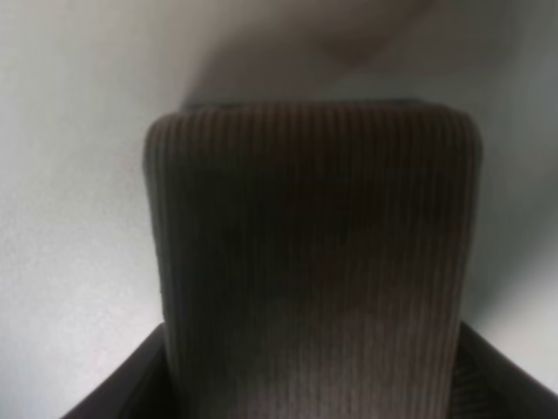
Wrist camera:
<question>From the camera, how far is pixel (x=534, y=51)?
A) 18 cm B) 10 cm</question>
<answer>B</answer>
<question>Where along the depth axis is pixel (x=128, y=175), counting from the camera?
A) 27 cm B) 11 cm C) 42 cm D) 17 cm</question>
<answer>B</answer>
<question>Could you estimate how far pixel (x=330, y=175) is from the camera?
A) 1 cm B) 4 cm C) 2 cm D) 8 cm</question>
<answer>D</answer>
